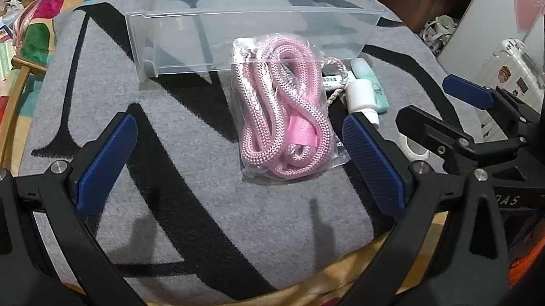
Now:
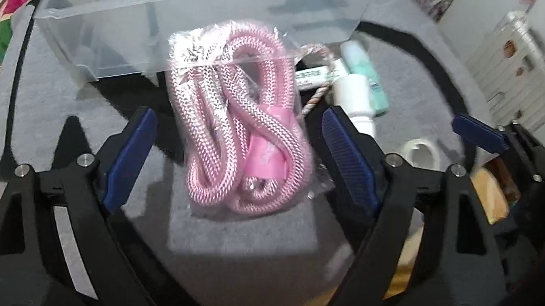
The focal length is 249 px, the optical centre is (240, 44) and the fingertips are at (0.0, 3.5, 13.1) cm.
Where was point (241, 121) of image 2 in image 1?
[284, 104]
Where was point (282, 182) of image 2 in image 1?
[314, 149]
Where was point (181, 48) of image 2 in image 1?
[241, 49]
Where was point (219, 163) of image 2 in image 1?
[270, 133]
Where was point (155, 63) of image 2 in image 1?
[206, 65]
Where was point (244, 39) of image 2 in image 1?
[286, 46]
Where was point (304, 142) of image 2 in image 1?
[328, 123]
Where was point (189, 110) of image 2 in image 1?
[247, 93]
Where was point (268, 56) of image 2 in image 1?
[303, 59]
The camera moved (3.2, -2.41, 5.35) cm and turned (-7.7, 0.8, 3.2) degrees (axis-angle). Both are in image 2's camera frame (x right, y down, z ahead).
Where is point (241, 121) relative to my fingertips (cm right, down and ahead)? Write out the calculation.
In image 1: (284, 104)
Lens distortion: small
Without the rotation = (284, 104) rotated by (7.7, -0.8, -3.2) degrees = (282, 67)
Shift in y = 67 - 121 = -54 px
Pixels from centre = 67 - 44 = 23 px
Depth = (focal length * move down - pixels from centre * move ahead) / shift = (249 * (-2.41) - 23 * 5.35) / (-54) = (-600.09 - 123.05) / (-54) = -723.14 / (-54) = 13.4 cm
Right of the camera: about 0.0 cm
Down from the camera: about 4.3 cm
From the fingertips = (right, down, depth) - fingertips = (0.0, 4.3, 13.4) - (0.0, 3.5, 13.1) = (0.0, 0.8, 0.3) cm
Would the fingertips close on that exact spot? yes
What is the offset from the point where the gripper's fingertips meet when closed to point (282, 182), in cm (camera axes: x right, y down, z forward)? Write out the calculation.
In image 1: (314, 149)
Lens distortion: noticeable, but triangulation still works here
Without the rotation = (314, 149) rotated by (7.7, -0.8, -3.2) degrees = (312, 107)
Shift in y = 107 - 182 = -75 px
Pixels from centre = 107 - 44 = 63 px
Depth = (focal length * move down - pixels from centre * move ahead) / shift = (249 * (-2.41) - 63 * 5.35) / (-75) = (-600.09 - 337.05) / (-75) = -937.14 / (-75) = 12.5 cm
Right of the camera: about 2.4 cm
Down from the camera: about 7.9 cm
From the fingertips = (right, down, depth) - fingertips = (2.4, 7.9, 12.5) - (0.0, 3.5, 13.1) = (2.4, 4.4, -0.6) cm
Would the fingertips close on that exact spot? no
